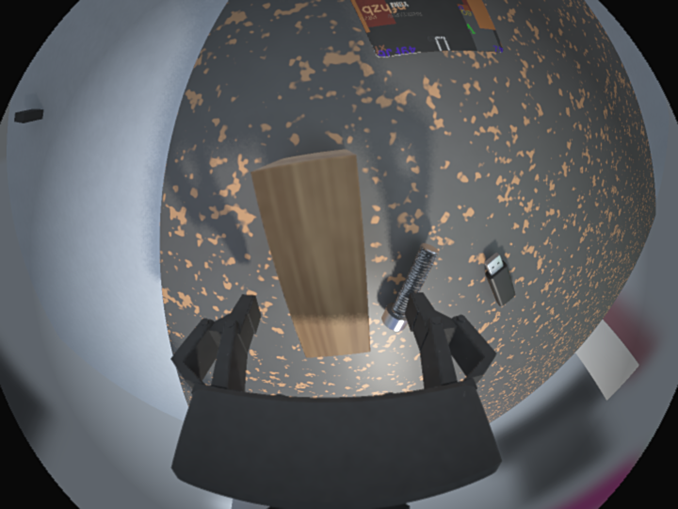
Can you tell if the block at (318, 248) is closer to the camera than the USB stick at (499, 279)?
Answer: Yes.
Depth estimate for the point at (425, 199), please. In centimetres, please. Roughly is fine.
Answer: Close to 12 cm.
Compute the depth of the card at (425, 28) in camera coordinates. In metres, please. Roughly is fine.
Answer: About 0.07 m.
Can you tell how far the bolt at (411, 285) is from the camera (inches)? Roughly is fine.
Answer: It's roughly 5 in from the lens.
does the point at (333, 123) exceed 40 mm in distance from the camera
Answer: Yes.
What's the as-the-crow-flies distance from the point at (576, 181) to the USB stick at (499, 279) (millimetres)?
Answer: Around 120 mm, point to point.
